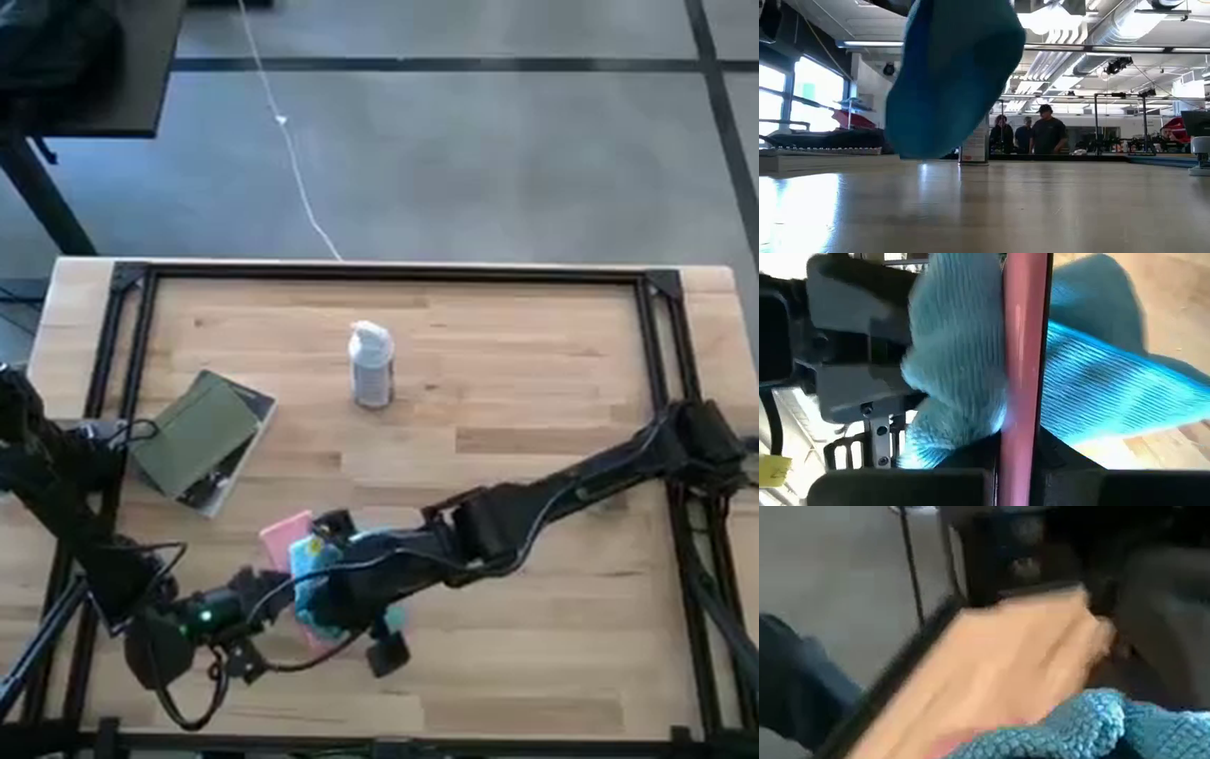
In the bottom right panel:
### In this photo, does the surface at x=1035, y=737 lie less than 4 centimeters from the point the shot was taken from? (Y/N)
N

